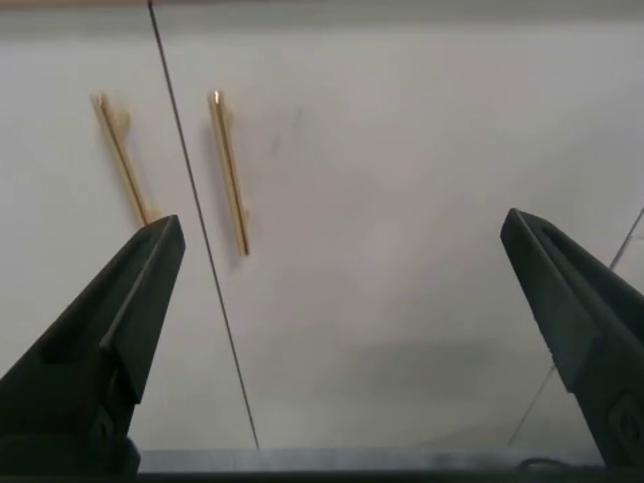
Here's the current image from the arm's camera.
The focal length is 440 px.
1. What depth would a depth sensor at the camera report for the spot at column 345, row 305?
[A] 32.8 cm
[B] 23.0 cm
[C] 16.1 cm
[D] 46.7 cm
D
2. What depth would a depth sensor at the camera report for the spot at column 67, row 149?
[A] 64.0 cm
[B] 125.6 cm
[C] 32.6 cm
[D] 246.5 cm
C
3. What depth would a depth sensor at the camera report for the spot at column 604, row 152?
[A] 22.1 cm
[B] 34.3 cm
B
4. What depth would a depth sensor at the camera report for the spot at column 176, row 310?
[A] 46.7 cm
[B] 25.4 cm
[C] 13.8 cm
A
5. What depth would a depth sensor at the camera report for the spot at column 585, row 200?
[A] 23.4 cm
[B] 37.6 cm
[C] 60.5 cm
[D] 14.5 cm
B
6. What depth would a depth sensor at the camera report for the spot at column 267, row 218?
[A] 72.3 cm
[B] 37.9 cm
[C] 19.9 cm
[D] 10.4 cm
B
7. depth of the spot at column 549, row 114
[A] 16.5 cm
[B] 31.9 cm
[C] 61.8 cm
B
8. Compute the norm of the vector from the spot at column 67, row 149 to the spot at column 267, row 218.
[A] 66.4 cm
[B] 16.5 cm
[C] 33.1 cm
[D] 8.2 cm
B
